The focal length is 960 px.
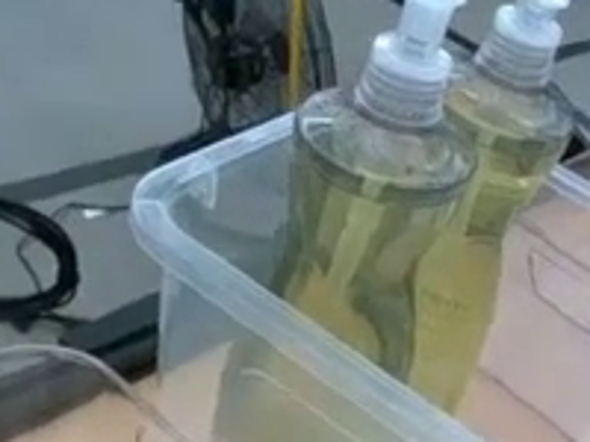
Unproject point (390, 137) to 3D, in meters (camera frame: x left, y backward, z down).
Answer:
(-0.032, -0.312, -0.027)

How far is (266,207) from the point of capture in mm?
403

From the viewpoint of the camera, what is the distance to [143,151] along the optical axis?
7.358 ft

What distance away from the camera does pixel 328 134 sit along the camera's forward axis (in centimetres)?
31.8

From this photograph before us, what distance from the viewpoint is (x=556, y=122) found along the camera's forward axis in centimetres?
36.9

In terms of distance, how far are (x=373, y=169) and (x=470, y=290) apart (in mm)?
88

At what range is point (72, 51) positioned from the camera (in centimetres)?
255.8

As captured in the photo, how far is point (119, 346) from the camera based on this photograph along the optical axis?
48.1 centimetres

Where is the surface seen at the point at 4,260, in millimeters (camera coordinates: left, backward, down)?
(519, -1820, 77)

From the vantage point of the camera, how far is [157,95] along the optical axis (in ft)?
8.09

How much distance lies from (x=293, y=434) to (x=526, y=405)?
0.696ft

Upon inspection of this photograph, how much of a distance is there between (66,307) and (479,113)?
1.50 metres

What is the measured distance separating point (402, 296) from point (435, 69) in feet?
0.29

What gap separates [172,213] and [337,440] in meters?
0.10

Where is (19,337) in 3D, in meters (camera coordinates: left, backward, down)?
(0.464, -1.698, 0.203)

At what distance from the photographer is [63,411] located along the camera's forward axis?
45.6cm

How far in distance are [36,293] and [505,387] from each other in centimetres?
136.5

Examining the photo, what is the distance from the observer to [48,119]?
7.485ft
